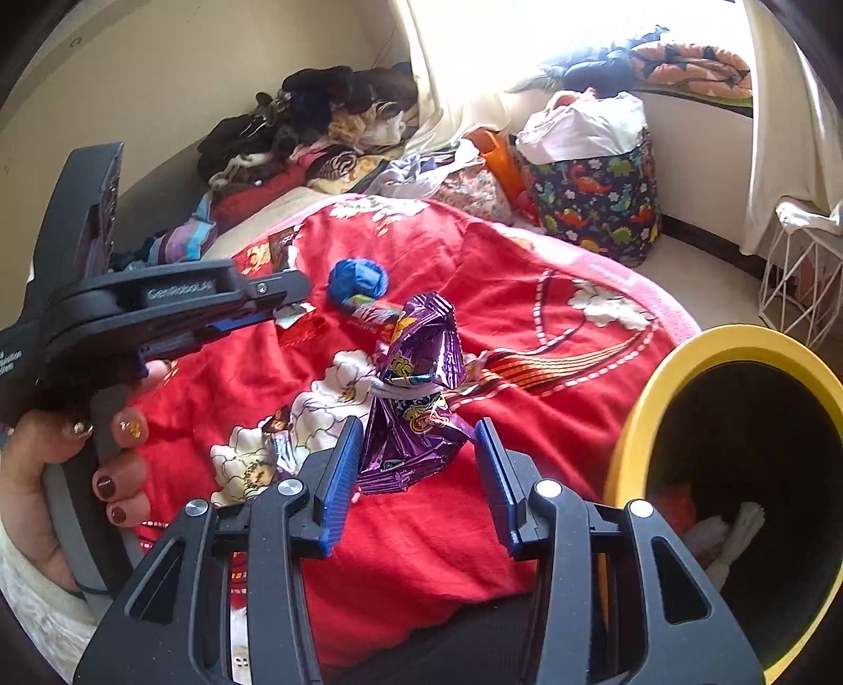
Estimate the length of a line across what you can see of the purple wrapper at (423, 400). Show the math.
Real size ≈ 7.3 cm
Endpoints: (410, 485), (441, 297)
Apparent size = sqrt((441 - 410)^2 + (485 - 297)^2) = 191 px
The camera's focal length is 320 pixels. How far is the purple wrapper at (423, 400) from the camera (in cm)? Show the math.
Distance = focal length * real size / apparent size = 320 * 7.3 / 191 = 12.2 cm
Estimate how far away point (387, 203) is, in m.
0.581
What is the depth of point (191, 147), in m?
1.443
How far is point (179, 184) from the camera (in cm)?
144.7
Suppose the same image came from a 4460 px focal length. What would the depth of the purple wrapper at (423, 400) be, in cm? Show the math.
Distance = focal length * real size / apparent size = 4460 * 7.3 / 191 = 170.5 cm
